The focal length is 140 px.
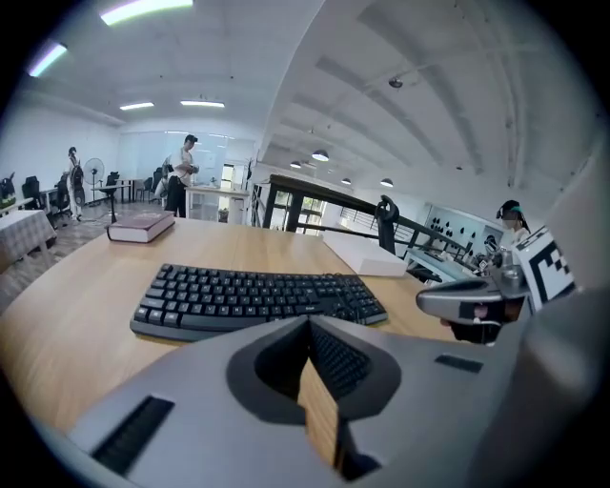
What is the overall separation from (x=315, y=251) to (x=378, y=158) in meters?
6.648

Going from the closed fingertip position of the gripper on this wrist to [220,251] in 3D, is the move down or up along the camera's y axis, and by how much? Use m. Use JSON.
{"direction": "up", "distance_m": 0.036}

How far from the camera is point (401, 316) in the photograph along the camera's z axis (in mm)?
279

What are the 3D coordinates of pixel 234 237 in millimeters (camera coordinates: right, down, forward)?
(-250, -25, 482)

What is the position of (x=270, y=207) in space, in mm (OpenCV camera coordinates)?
(-183, -198, 727)

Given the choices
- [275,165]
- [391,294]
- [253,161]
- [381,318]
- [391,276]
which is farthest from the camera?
[275,165]

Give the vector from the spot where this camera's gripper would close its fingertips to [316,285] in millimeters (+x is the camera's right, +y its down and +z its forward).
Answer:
(15, 25, 160)

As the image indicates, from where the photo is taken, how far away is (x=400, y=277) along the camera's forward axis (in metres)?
0.498

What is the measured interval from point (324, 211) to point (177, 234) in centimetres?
907.9

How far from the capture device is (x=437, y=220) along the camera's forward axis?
5.079 metres

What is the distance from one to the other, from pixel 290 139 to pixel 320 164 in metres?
2.076

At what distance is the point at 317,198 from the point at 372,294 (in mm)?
644

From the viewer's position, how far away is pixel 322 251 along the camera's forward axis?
56.8 centimetres

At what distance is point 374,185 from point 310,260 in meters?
7.807

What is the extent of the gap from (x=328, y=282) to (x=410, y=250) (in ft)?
4.343

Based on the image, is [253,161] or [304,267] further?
[253,161]

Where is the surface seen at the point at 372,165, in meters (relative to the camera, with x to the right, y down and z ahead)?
(3.176, -3.776, 5.929)

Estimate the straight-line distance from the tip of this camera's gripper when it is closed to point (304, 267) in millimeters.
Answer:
300

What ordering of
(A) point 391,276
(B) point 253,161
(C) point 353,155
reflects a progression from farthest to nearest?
(C) point 353,155 > (B) point 253,161 > (A) point 391,276

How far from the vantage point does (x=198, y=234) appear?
424 mm

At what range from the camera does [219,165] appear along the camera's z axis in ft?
12.672

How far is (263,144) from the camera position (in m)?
3.542

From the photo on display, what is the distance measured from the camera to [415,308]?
0.320m

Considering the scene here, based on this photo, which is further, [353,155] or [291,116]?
[353,155]

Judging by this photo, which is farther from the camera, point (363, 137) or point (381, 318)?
point (363, 137)

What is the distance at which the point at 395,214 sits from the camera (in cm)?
74.5

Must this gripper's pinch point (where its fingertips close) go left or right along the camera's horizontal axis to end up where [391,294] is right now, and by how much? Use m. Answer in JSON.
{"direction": "right", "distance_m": 0.241}
